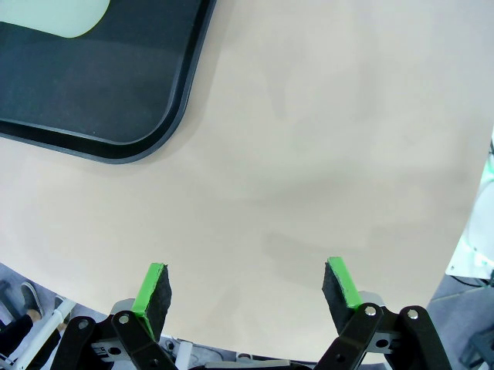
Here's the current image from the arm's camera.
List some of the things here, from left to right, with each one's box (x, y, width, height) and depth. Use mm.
- black tray: [0, 0, 215, 163]; 200 mm
- shoe: [21, 281, 23, 37]; 1207 mm
- light green plastic object: [131, 263, 34, 72]; 98 mm
- light green plastic object: [327, 257, 36, 53]; 100 mm

